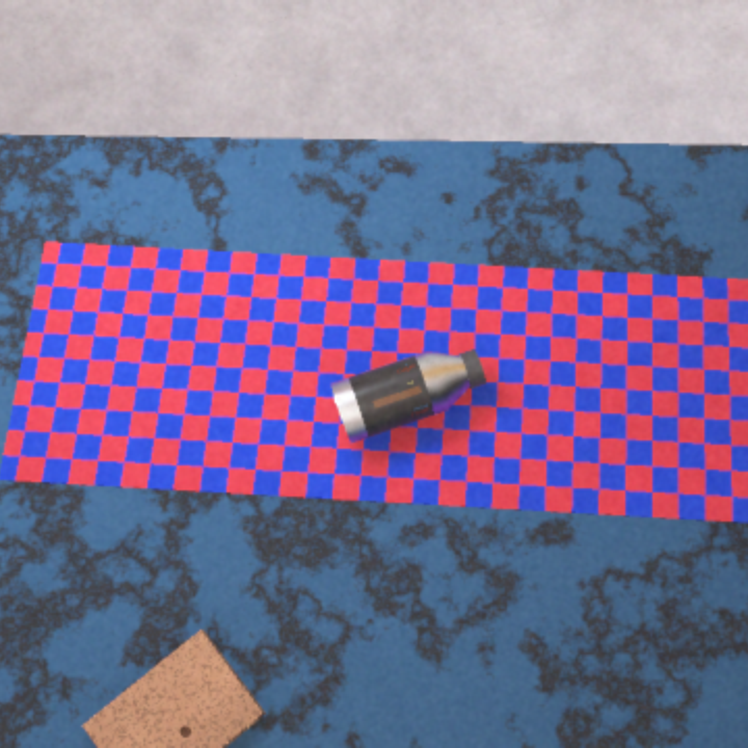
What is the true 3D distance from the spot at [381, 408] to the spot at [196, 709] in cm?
26.3 centimetres.
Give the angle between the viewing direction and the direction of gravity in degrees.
19°.
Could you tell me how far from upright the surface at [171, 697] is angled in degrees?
90°.
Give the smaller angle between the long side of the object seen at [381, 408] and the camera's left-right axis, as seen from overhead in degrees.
18°.
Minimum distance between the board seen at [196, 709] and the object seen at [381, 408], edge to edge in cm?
18.1 centimetres.
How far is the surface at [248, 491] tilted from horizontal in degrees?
6°.
